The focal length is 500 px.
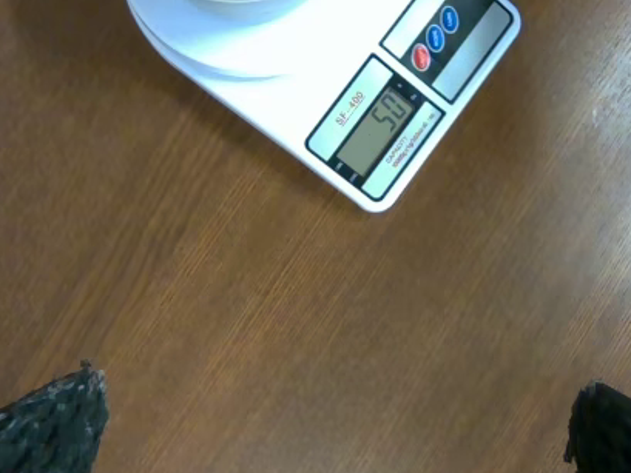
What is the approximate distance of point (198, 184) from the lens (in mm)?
306

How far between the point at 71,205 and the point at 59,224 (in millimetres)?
13

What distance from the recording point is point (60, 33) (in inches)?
12.21

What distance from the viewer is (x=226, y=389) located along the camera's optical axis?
303 mm

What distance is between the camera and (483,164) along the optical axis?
30.5 cm

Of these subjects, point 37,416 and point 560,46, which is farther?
point 560,46

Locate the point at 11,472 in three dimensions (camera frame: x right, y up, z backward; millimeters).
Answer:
(-42, -33, -73)

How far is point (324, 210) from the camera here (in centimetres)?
30.5

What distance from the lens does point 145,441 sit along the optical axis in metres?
0.30

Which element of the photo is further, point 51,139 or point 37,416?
point 51,139

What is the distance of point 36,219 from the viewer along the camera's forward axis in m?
0.31

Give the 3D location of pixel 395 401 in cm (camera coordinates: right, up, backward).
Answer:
(4.9, -10.0, -30.2)

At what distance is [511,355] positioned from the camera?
30.2 cm

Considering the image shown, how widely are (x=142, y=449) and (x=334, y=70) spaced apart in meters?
0.25

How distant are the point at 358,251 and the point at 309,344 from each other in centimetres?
6.3

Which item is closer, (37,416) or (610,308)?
(37,416)

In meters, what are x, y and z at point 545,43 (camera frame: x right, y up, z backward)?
(0.146, 0.123, -0.307)

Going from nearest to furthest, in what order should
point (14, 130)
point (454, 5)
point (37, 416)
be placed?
point (37, 416)
point (454, 5)
point (14, 130)

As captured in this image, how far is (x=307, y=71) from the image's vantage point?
28.3cm

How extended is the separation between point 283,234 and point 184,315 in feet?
0.25

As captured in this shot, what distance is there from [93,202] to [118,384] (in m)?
0.11

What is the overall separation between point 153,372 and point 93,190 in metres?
0.11

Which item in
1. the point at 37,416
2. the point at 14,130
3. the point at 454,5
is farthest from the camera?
the point at 14,130
